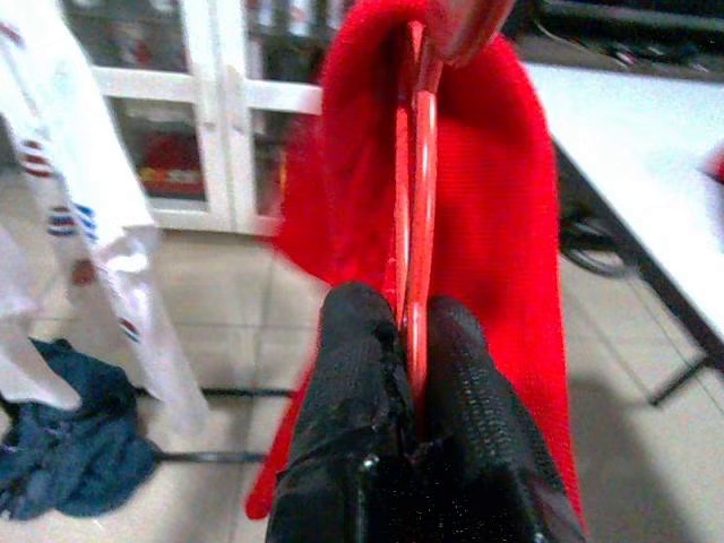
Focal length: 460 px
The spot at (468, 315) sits 3.3 inches from the camera.
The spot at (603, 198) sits 13.2 inches from the camera.
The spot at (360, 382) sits 2.4 inches from the camera.
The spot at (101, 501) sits 30.6 inches from the camera.
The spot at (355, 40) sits 3.9 inches from the camera.
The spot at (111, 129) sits 15.2 inches from the camera.
